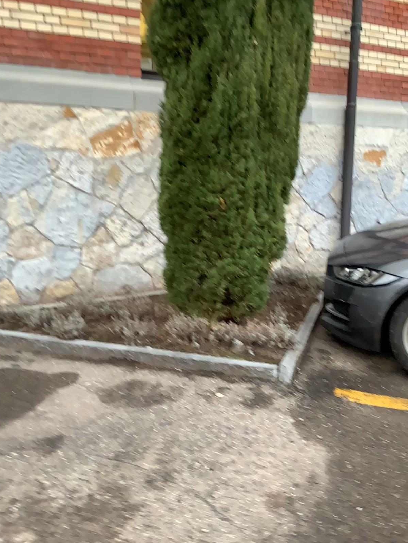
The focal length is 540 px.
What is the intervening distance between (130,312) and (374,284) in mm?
1729

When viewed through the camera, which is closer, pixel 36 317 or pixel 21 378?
pixel 21 378

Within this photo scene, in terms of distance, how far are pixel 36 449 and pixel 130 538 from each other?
0.75m

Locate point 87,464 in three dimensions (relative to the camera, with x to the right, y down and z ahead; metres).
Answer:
(-0.51, 0.85, 2.43)

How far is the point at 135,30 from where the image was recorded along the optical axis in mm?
4725

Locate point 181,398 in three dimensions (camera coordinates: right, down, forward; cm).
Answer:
(-13, 72, 309)

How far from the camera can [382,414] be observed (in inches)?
114

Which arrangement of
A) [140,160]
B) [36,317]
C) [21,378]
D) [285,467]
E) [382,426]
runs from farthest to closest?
[140,160] > [36,317] > [21,378] > [382,426] > [285,467]

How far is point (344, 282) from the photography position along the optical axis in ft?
11.6

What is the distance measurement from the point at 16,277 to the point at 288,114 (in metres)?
2.61

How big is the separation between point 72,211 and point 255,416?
8.59 ft

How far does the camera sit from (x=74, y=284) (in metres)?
4.77

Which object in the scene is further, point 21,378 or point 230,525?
point 21,378

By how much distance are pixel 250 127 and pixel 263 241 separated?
76 centimetres

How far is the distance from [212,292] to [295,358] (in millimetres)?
724

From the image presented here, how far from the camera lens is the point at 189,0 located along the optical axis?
3.30 metres

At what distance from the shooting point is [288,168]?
12.2 feet

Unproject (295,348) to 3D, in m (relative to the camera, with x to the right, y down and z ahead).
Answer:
(0.58, 0.48, 3.42)

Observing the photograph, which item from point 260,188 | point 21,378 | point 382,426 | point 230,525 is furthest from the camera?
point 260,188

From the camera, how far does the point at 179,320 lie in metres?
3.83

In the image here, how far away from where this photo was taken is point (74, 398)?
3.05 m

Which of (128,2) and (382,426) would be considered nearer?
(382,426)

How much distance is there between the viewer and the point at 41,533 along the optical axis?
202 cm
